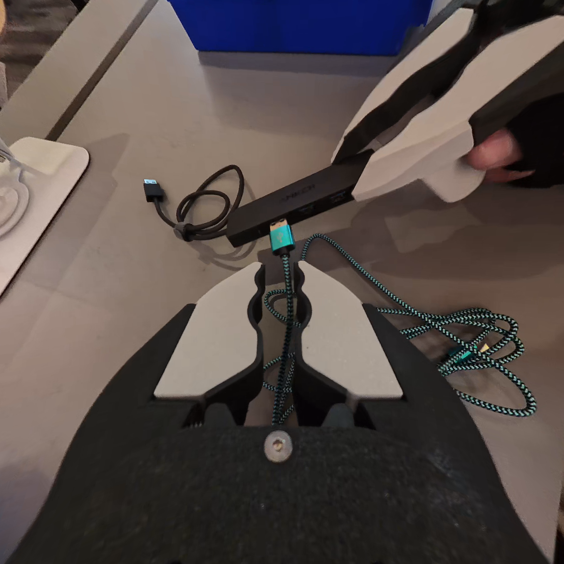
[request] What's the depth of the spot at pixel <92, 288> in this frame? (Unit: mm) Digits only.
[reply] 238
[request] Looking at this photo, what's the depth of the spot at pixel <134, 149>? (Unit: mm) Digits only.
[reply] 289
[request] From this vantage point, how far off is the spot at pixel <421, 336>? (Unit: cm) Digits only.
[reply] 16.4
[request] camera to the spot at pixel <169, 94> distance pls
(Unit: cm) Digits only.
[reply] 30.8
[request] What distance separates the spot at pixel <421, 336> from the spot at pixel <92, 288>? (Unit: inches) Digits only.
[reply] 11.7
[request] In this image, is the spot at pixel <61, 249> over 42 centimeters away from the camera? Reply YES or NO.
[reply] NO.
